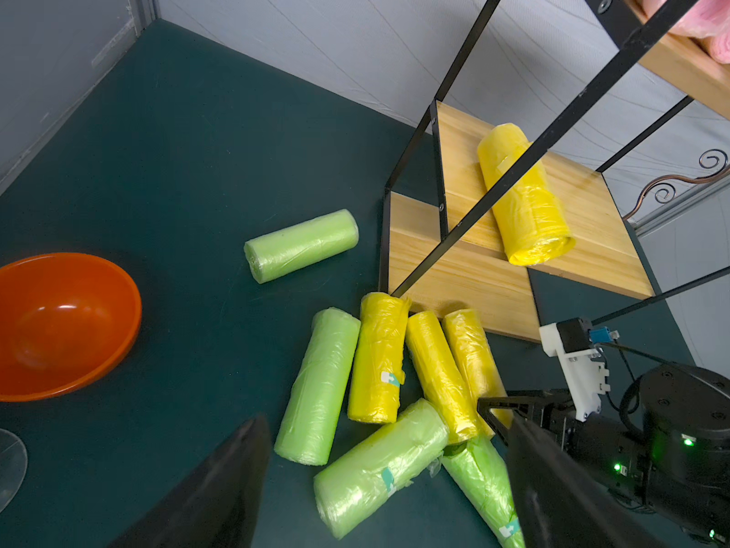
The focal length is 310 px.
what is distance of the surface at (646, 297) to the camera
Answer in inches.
~13.0 inches
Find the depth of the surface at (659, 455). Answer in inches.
~8.1 inches
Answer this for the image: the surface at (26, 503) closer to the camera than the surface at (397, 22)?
Yes
